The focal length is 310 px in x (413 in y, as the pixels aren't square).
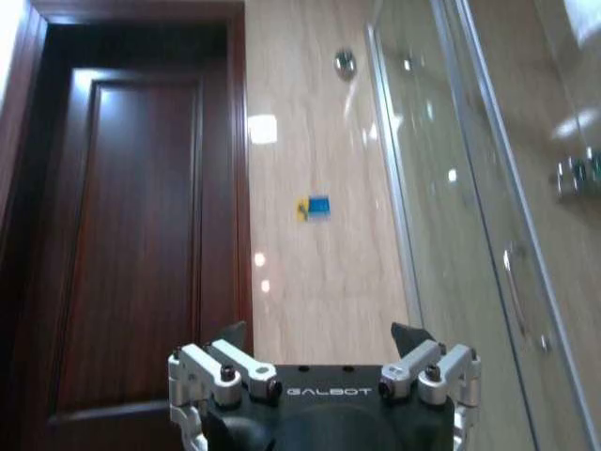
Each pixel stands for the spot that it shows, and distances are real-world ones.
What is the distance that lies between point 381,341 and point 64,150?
1.261 metres

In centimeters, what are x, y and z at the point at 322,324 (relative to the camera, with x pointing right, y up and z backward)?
(5.9, -23.0, -98.6)

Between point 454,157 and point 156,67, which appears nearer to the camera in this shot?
point 454,157

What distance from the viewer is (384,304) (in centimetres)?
103.4

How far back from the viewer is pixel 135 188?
114.0cm

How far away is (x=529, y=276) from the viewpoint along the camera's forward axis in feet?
2.052

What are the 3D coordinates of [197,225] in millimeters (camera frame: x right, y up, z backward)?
(-390, 11, -1123)

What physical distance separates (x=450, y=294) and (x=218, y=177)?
0.856 meters

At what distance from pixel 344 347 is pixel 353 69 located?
0.852 m

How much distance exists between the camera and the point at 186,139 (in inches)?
48.19

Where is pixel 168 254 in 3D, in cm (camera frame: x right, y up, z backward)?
(-48.2, -6.7, -108.8)

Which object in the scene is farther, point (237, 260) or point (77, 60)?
point (77, 60)

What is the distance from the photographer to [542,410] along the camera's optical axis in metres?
0.589

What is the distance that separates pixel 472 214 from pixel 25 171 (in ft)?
4.575

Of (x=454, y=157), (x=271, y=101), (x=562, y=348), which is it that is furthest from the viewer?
(x=271, y=101)

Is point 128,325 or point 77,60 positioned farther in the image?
point 77,60

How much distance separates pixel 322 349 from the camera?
0.963 metres

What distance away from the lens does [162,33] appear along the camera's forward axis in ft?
4.213

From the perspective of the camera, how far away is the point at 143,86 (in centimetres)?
127.2

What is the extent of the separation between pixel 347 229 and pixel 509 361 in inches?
22.10

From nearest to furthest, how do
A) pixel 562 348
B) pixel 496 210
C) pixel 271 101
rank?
pixel 562 348 < pixel 496 210 < pixel 271 101

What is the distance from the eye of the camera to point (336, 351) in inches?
38.06

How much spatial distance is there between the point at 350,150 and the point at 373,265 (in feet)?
1.137
